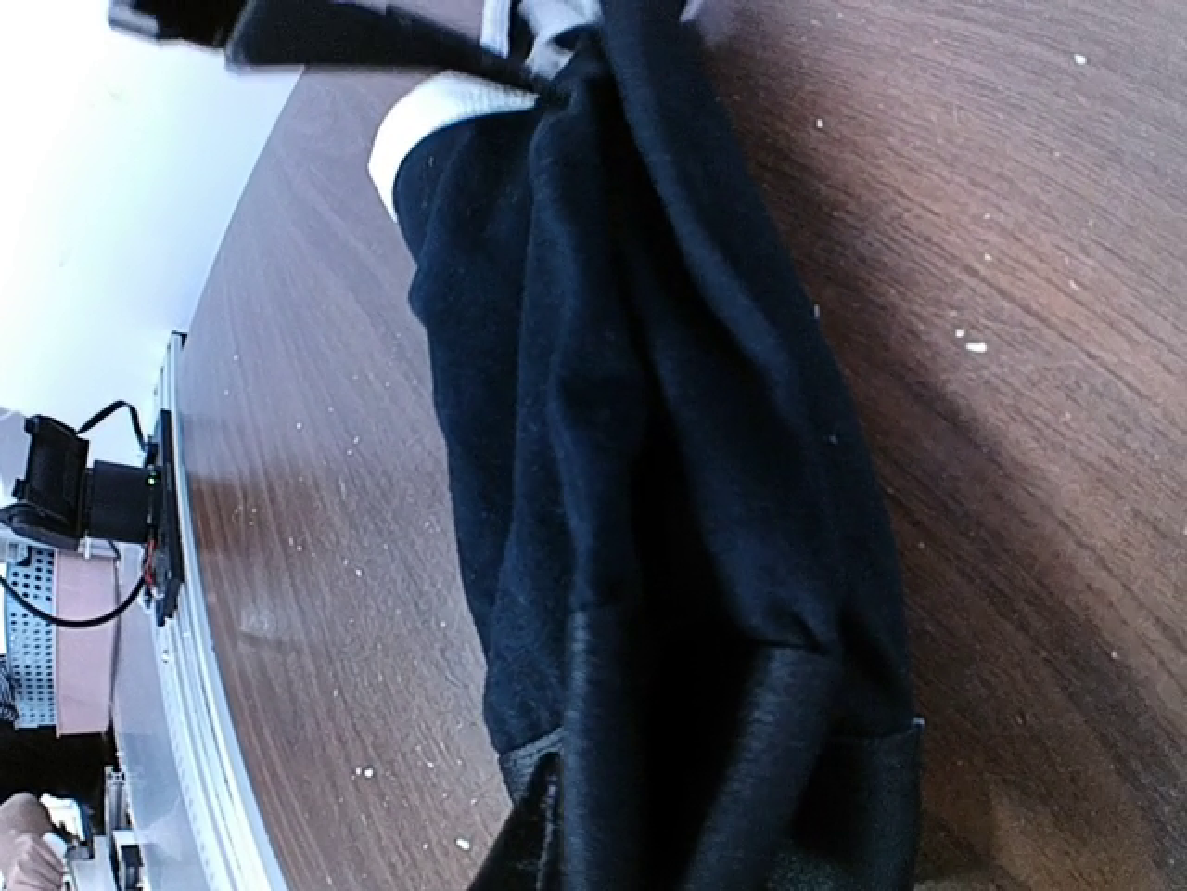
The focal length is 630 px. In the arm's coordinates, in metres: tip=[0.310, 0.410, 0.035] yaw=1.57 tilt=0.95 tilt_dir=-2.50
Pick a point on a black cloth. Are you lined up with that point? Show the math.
Black cloth: pixel (677, 546)
Where the gripper would land, going straight down: (676, 759)
Gap right in the picture ≈ 0.017 m
Gap up in the picture ≈ 0.037 m
Picture right, in the arm's axes = (cos(yaw), sin(yaw)) = (cos(1.57), sin(1.57)) = (0.001, 1.000)
Picture up, in the arm's axes = (-sin(yaw), cos(yaw)) = (-1.000, 0.001)
Move = gap right × picture right + gap up × picture up = 0.017 × (0.001, 1.000) + 0.037 × (-1.000, 0.001) = (-0.037, 0.017) m
Goal = tip + move = (0.310, 0.410) + (-0.037, 0.017) = (0.273, 0.427) m
Distance to move = √((-0.037)² + 0.017²) = 0.041 m
Lined up (within 0.02 m)? 0.041 ≥ 0.02, so no
